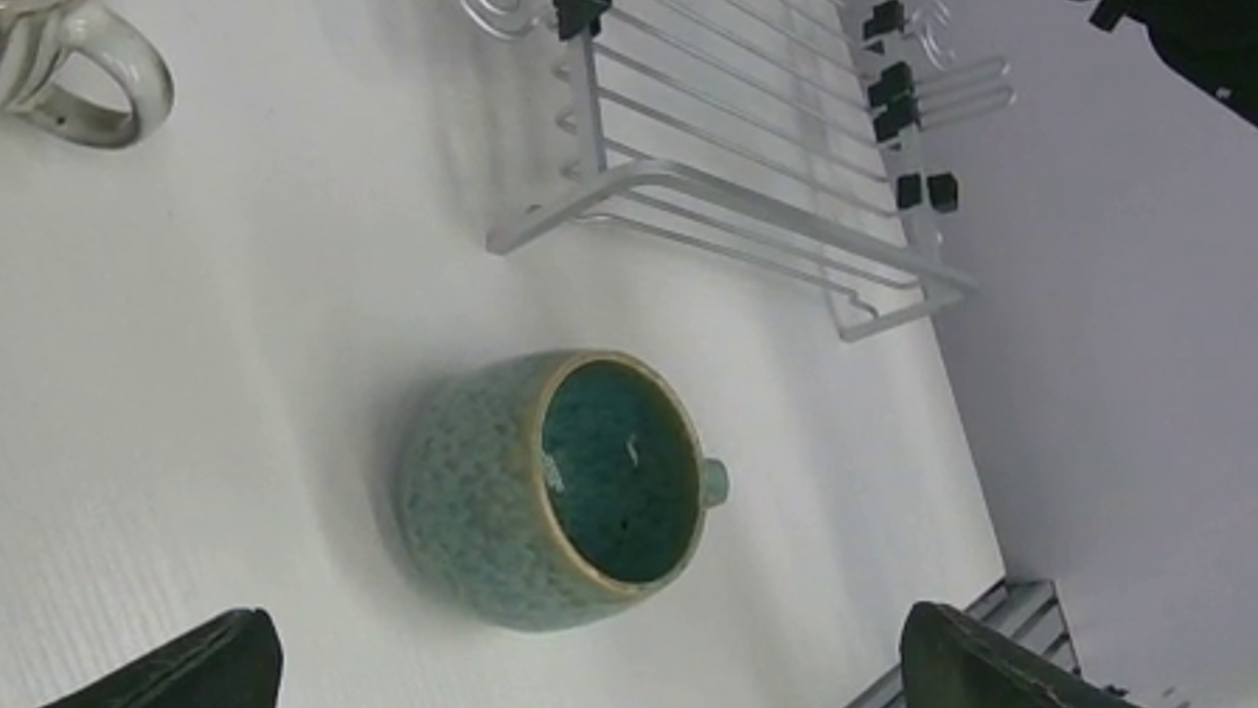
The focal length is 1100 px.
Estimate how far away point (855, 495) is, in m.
0.67
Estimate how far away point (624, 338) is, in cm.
54.5
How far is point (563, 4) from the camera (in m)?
0.44
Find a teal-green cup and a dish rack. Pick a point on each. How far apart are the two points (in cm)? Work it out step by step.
Teal-green cup: pixel (610, 479), depth ~ 44.6 cm
Dish rack: pixel (742, 119), depth ~ 65.8 cm
Difference across the image ~ 23.5 cm
Depth difference = 65.8 - 44.6 = 21.2 cm
Straight-line distance = sqrt(difference across the image**2 + depth difference**2) = sqrt(23.5**2 + 21.2**2) = 31.6 cm
